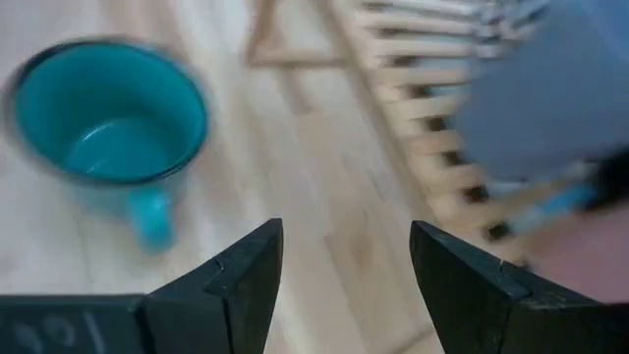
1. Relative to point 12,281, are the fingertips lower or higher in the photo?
higher
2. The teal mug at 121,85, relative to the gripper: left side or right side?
left
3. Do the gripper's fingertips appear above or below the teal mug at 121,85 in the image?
below
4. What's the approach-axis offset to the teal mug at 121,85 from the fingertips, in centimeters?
approximately 14.9 cm
